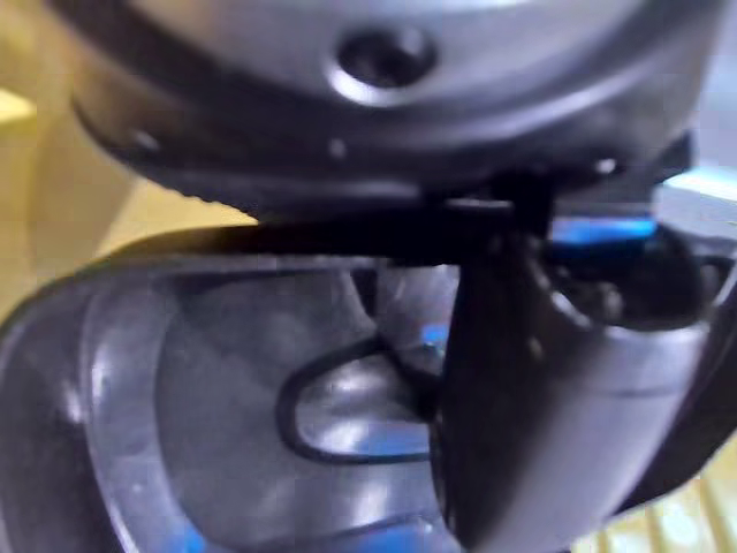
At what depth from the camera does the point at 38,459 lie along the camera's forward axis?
7.6 centimetres

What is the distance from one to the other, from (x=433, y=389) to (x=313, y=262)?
7.0 centimetres

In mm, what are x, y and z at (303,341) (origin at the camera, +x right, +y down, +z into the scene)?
(-25, 15, 106)

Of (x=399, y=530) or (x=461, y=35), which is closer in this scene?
(x=461, y=35)

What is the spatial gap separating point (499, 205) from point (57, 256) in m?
0.191

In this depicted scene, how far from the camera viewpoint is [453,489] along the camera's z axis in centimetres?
7.5

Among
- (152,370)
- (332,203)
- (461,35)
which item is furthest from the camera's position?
(152,370)

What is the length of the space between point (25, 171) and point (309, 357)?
0.151 metres

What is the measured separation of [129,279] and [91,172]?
12.7 centimetres

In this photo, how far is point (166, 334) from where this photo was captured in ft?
0.308

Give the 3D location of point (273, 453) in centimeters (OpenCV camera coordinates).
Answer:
(-3.8, 5.4, 11.6)

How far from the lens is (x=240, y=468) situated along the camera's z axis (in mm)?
117

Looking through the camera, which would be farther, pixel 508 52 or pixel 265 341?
pixel 265 341

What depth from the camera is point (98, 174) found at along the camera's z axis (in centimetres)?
14.9

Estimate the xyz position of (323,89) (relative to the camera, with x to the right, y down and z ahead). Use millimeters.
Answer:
(-8, -25, 42)

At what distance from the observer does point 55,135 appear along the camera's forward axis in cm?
14.1

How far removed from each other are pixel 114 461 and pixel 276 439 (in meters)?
0.048

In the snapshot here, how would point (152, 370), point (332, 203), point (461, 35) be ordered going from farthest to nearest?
point (152, 370)
point (332, 203)
point (461, 35)

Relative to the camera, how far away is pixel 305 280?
0.302ft

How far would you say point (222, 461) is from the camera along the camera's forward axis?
0.116 metres

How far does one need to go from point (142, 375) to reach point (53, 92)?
0.129 metres

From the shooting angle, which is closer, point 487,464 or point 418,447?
point 487,464

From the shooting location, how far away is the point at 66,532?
89 mm
